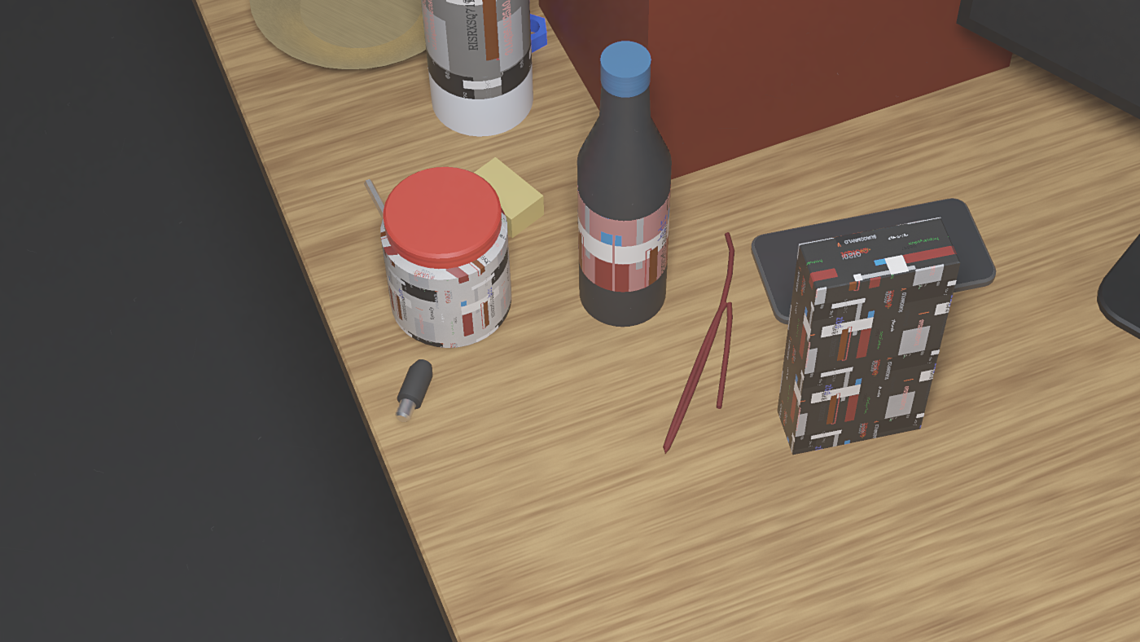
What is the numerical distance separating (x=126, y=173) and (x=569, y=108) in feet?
3.277

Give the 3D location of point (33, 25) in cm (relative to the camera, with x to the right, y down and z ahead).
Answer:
(-66.9, -36.8, 245.6)

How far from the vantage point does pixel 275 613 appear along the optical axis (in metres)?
1.970

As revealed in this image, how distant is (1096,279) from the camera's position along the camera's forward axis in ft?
4.463

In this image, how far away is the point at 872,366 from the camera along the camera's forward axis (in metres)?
1.214

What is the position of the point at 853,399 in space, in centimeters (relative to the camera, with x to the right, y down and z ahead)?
(17.9, 5.0, 124.1)

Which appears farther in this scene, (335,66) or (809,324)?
(335,66)

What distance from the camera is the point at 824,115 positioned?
1.432 m

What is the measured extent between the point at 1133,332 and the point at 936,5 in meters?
0.267

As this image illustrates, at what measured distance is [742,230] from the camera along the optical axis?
1.390m

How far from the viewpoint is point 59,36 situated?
96.23 inches

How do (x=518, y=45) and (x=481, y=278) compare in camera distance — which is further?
(x=518, y=45)

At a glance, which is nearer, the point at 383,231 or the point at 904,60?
the point at 383,231

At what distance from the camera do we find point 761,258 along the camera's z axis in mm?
1365

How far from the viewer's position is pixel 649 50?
1.299 m

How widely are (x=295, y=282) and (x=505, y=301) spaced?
0.927m

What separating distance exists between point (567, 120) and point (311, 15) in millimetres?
224
